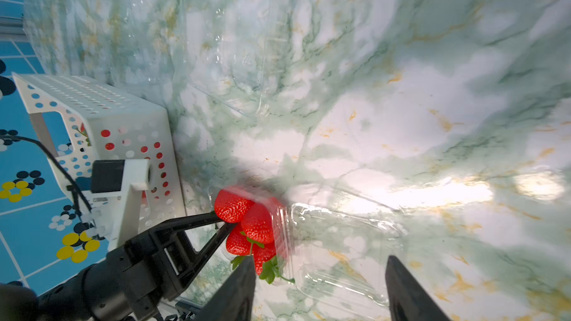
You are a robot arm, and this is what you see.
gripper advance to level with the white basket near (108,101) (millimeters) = 194
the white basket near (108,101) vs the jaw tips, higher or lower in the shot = higher
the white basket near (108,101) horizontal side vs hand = left
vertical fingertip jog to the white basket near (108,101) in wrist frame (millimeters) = 20 up
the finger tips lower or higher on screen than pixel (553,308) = higher
